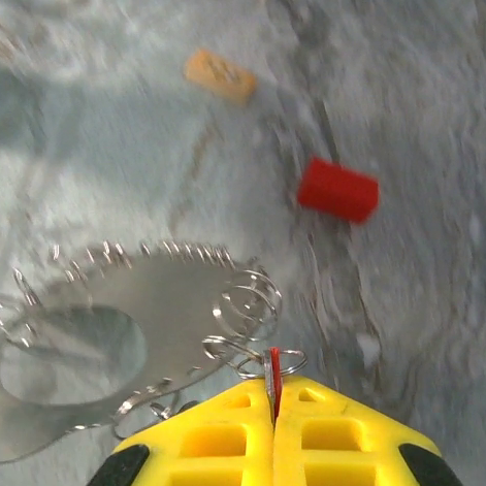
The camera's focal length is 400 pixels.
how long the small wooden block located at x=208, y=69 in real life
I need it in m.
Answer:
0.065
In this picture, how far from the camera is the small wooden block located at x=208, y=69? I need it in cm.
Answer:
36.4
